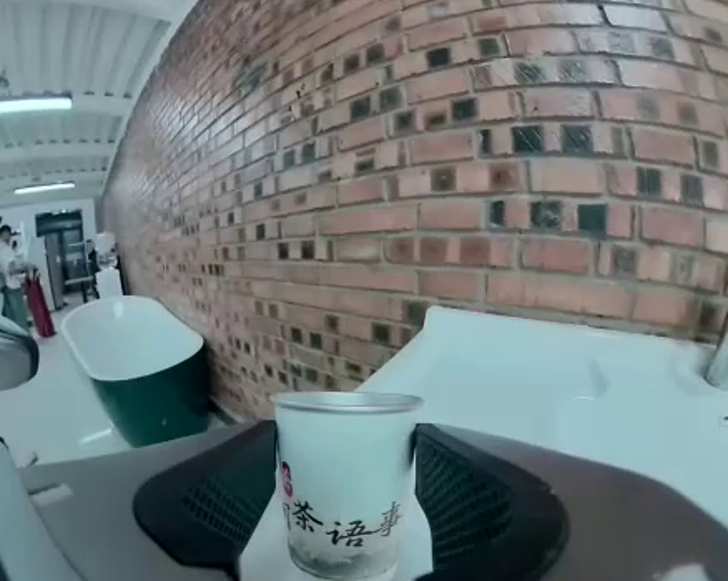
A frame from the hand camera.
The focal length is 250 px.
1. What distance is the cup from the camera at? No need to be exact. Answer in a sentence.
Measured from the camera, the cup is 79 mm away.
